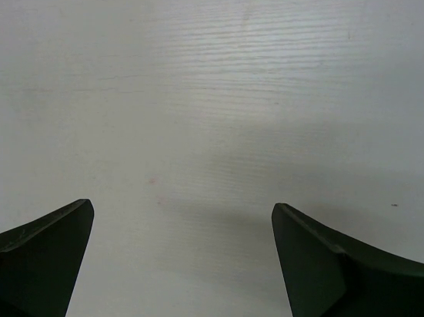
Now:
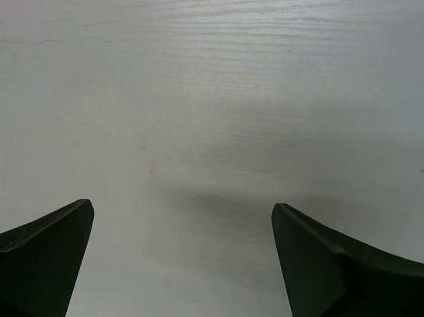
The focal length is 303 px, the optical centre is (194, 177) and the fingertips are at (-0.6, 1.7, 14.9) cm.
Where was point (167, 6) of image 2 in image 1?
[175, 65]
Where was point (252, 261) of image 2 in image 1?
[255, 276]
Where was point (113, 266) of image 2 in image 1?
[120, 280]
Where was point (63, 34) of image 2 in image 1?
[87, 85]
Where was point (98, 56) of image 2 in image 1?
[115, 104]
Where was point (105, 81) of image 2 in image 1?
[121, 125]
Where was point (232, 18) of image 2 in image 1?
[229, 77]
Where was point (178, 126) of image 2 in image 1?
[185, 163]
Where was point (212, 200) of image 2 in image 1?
[216, 218]
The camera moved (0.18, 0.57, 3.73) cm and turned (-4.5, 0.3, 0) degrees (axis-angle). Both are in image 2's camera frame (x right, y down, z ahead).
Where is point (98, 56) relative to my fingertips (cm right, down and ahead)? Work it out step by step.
In image 1: (115, 104)
Lens distortion: small
Corrected for the turn = (115, 104) rotated by (4.5, -0.3, 0) degrees = (112, 78)
Disparity in y = 78 − 56 = 22 px
Pixels from centre = 78 − 177 = -99 px
Depth = (focal length × move down − pixels from centre × move ahead) ÷ disparity = (303 × 0.57 − (-99) × 3.73) ÷ 22 = (172.71 − (-369.27)) ÷ 22 = 541.98 ÷ 22 = 24.6 cm
Right of the camera ≈ -7.9 cm
Down from the camera ≈ -10.0 cm
Offset = (right, down, depth) − fingertips = (-7.9, -10.0, 24.6) − (-0.6, 1.7, 14.9) = (-7.3, -11.7, 9.7) cm
Between the fingers? no
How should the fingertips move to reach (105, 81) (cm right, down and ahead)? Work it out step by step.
In image 1: (121, 125)
Lens distortion: small
Corrected for the turn = (121, 125) rotated by (4.5, -0.3, 0) degrees = (118, 100)
Disparity in y = 100 − 81 = 19 px
Pixels from centre = 100 − 177 = -77 px
Depth = (focal length × move down − pixels from centre × move ahead) ÷ disparity = (303 × 0.57 − (-77) × 3.73) ÷ 19 = (172.71 − (-287.21)) ÷ 19 = 459.92 ÷ 19 = 24.2 cm
Right of the camera = (x − centre x) × depth ÷ focal length = (105 − 194) × 24.2 ÷ 303 = -7.1 cm
Down from the camera = (y − centre y) × depth ÷ focal length = (81 − 177) × 24.2 ÷ 303 = -7.7 cm
Offset = (right, down, depth) − fingertips = (-7.1, -7.7, 24.2) − (-0.6, 1.7, 14.9) = (-6.5, -9.4, 9.3) cm
Between the fingers? no
